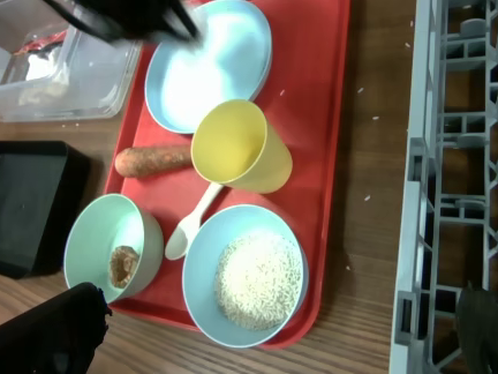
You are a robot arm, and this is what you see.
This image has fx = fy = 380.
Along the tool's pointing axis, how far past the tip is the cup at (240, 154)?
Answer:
Approximately 27.0 cm
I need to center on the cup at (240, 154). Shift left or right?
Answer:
Left
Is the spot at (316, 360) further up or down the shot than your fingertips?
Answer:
Down
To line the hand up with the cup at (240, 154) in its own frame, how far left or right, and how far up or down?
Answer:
Left 4.0 cm and down 7.2 cm
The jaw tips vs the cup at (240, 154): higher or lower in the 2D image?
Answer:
Lower
